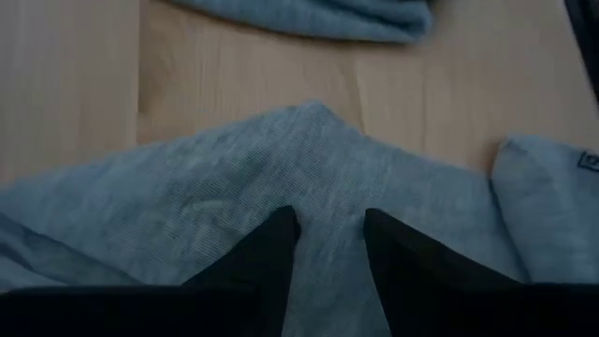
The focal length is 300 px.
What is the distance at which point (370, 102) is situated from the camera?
112 millimetres

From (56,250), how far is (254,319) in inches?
2.92

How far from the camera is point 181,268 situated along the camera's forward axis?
0.296ft

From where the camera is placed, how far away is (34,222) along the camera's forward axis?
86 mm

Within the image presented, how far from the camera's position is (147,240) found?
89 millimetres

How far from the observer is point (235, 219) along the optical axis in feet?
0.314

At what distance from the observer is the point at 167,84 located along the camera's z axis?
0.103m

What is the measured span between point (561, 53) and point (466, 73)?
0.148ft

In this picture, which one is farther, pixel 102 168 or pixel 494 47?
pixel 494 47

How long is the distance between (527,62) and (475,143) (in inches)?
1.72

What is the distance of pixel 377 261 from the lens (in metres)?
0.093

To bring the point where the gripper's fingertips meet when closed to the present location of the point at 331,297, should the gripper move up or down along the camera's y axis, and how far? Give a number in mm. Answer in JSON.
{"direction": "down", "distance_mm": 22}

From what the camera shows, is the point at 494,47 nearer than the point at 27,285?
No

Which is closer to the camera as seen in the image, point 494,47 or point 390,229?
point 390,229

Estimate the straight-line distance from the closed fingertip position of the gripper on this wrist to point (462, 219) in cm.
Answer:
4.9

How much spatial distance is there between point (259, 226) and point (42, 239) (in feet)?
0.216

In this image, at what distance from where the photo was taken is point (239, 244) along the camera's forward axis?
0.077m

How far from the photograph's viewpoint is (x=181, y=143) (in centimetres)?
9.5

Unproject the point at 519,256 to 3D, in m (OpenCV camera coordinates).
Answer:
(0.082, 0.032, 0.112)

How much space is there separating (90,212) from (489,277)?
4.05 inches

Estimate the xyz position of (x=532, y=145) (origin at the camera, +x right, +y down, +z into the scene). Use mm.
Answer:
(84, -9, 110)

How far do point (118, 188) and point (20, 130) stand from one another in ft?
0.126

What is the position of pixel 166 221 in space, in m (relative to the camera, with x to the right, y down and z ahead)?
(-0.041, 0.015, 0.090)

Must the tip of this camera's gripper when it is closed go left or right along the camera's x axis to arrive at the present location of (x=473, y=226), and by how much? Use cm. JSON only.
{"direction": "right", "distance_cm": 5.3}

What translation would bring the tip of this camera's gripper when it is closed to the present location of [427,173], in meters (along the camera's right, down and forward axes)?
(0.036, -0.018, 0.002)
